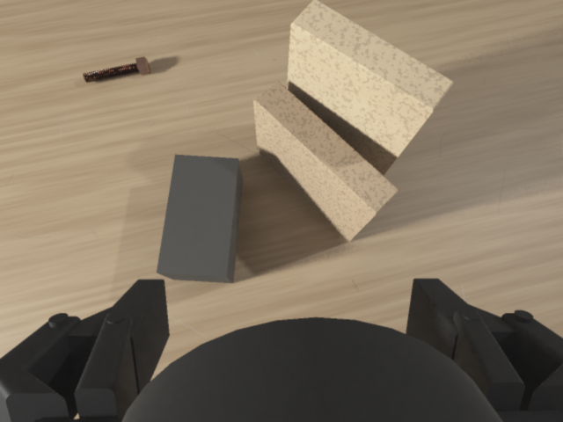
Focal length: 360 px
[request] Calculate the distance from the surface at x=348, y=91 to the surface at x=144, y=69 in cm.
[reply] 18.6 centimeters.
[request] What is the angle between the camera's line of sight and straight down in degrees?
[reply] 17 deg.
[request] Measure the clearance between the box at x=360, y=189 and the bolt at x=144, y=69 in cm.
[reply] 11.5 centimeters.
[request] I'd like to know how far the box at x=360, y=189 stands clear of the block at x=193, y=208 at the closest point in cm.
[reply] 2.4 centimeters.
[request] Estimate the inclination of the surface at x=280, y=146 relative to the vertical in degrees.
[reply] 0 deg.
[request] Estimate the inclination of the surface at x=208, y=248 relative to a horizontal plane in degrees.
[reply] 0 deg.
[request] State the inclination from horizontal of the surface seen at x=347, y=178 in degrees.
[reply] 1 deg.
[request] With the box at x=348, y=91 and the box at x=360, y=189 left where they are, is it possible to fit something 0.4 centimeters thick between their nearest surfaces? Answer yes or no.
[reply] Yes.
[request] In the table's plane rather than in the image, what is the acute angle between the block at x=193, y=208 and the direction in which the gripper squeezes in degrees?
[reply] 86 deg.
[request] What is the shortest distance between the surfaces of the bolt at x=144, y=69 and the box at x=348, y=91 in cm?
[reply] 12.4 centimeters.
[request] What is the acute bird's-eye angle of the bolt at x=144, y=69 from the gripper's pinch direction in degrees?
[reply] 15 deg.
